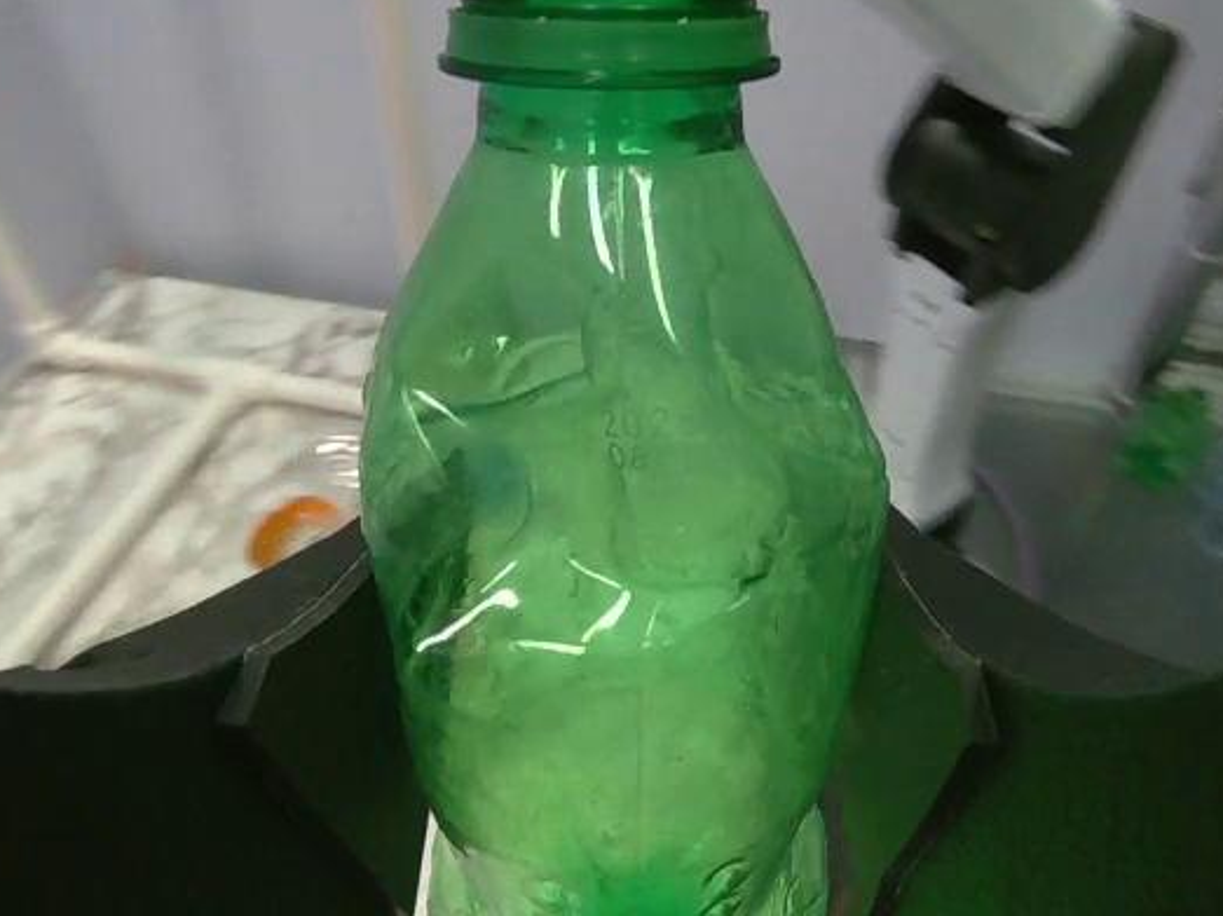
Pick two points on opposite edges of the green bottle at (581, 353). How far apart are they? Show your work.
Physical span ≈ 4.6 cm
Edges: (378, 353), (837, 353)
Apparent span = 837 − 378 = 459 px
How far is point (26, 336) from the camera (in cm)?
80.6
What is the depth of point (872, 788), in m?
0.096
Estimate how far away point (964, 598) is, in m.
0.089
